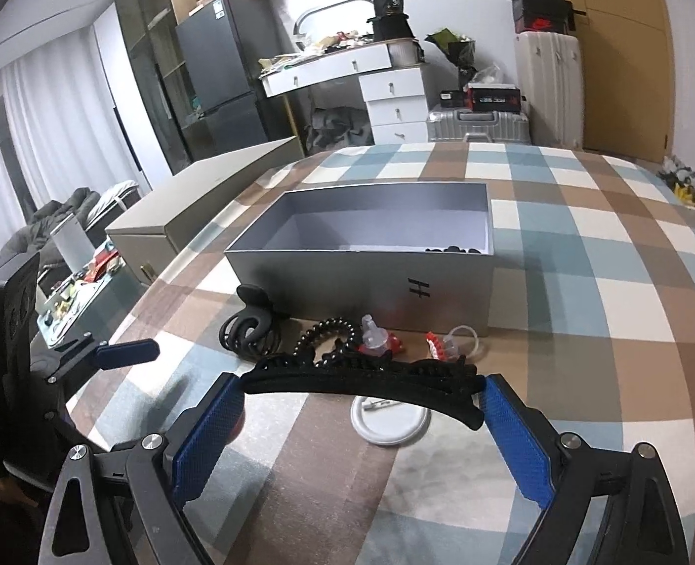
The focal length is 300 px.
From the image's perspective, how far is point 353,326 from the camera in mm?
196

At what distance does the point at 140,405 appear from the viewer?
0.650ft

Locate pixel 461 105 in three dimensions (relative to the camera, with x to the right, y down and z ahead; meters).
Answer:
(0.522, -0.836, 1.183)

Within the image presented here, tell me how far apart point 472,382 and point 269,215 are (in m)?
0.21

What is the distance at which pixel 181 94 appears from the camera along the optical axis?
1.85 m

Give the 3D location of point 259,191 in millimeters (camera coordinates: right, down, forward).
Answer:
(-153, -157, 497)

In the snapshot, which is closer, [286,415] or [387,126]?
[286,415]

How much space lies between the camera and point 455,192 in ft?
0.71

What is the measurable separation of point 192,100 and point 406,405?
8.599 ft

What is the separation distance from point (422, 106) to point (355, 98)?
678 millimetres

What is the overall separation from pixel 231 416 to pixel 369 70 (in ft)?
5.50

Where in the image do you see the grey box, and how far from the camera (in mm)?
(418,288), 170 mm

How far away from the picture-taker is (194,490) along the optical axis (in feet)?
0.20

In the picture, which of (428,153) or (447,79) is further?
(447,79)

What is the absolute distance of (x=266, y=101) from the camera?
5.540 feet

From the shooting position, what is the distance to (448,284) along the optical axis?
159 mm

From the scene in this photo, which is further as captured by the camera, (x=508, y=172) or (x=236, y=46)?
(x=236, y=46)

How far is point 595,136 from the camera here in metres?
1.30
